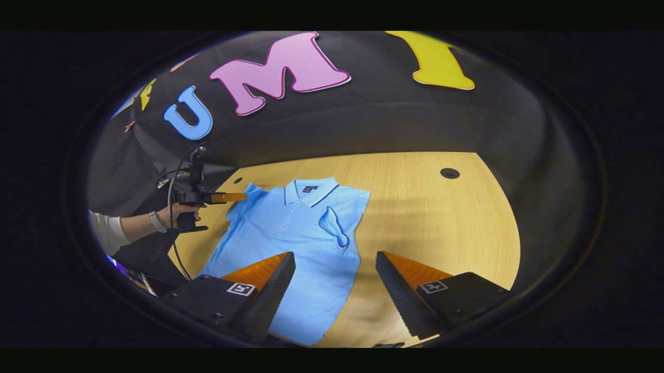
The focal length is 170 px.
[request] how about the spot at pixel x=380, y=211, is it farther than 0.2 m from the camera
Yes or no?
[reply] Yes
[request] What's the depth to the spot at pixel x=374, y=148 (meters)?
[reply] Maybe 0.569 m.
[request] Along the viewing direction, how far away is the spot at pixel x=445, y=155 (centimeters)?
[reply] 47.6 cm.
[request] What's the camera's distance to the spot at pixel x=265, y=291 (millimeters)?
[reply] Approximately 75 mm.
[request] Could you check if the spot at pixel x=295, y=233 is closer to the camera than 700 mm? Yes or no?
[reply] Yes
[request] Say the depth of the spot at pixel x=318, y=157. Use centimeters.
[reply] 67.1 cm, roughly.
